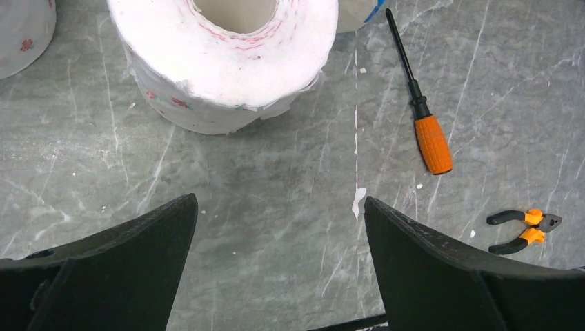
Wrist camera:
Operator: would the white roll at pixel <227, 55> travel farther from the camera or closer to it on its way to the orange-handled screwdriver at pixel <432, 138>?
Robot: farther
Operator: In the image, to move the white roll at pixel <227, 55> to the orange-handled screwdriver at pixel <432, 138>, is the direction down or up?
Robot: down
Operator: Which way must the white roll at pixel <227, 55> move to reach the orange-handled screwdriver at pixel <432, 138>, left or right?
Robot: right
